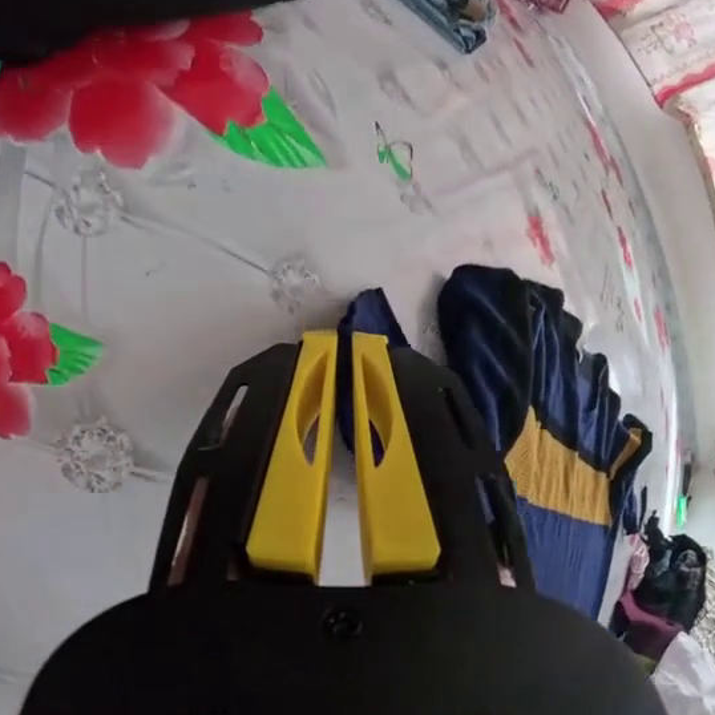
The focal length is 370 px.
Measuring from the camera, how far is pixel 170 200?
7.22 inches

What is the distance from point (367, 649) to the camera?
0.149ft

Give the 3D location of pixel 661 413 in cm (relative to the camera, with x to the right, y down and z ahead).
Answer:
(118.0, 23.7, 116.4)

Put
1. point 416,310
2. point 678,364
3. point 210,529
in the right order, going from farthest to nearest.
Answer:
1. point 678,364
2. point 416,310
3. point 210,529

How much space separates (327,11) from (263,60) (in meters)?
0.137

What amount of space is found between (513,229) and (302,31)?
342mm

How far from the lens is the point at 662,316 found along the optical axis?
4.708 ft

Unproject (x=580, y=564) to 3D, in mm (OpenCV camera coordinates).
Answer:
(351, 331, 480)

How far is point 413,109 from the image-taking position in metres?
0.340

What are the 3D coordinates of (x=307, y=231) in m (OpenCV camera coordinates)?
(-0.034, -0.084, 0.240)

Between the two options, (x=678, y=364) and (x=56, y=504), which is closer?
(x=56, y=504)

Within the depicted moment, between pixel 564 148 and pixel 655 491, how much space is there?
117.2 cm

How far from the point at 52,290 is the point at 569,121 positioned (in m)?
1.191

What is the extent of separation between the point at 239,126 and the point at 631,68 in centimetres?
156.8

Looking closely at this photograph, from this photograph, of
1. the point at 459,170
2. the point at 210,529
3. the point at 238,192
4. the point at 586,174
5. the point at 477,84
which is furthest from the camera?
the point at 586,174

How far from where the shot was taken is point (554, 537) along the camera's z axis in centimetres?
42.0

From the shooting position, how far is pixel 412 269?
0.996 ft

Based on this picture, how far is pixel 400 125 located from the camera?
320mm

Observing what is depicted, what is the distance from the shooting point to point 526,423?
0.402 meters

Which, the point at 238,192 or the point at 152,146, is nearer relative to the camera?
the point at 152,146

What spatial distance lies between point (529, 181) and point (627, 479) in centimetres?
58.3

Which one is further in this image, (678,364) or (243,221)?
(678,364)

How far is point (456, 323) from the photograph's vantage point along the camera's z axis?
31.9cm
